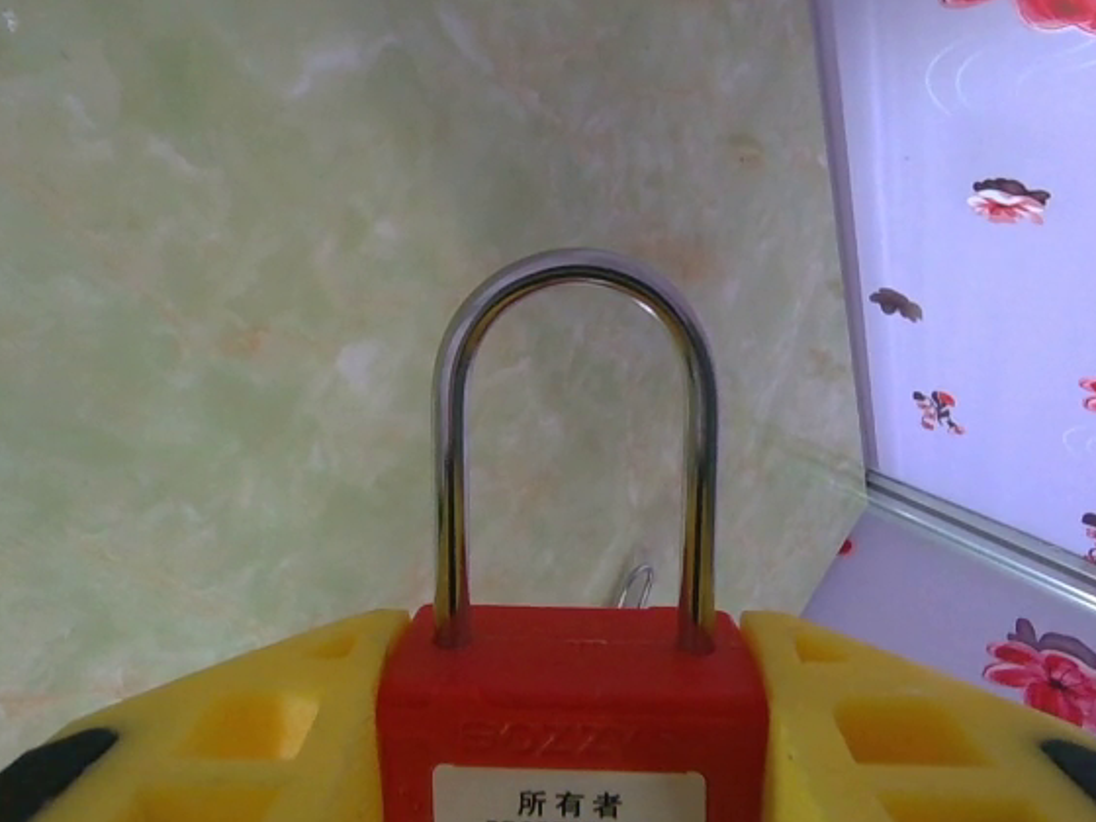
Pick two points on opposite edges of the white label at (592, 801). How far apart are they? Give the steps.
Physical size ~ 2.6 cm
Edges: (435, 801), (705, 801)
Size in the image = 705 - 435 = 270 px
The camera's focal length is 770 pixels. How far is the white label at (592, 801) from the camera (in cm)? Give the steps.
Depth = focal length * physical size / size in the image = 770 * 2.6 / 270 = 7.4 cm
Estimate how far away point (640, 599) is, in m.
0.493
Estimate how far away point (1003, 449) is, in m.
0.673
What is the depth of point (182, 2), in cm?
19.3
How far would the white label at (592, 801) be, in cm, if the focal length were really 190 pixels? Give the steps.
Depth = focal length * physical size / size in the image = 190 * 2.6 / 270 = 1.8 cm
